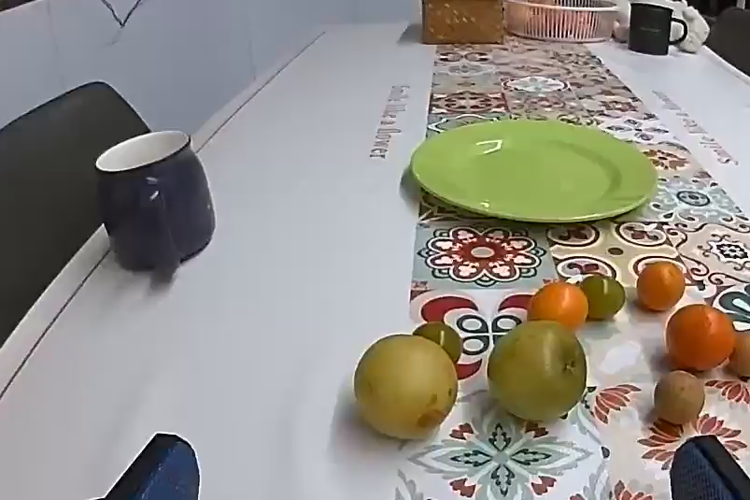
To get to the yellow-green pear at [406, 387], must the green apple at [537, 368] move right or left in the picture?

left

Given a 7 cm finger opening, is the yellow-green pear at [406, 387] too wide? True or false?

False.

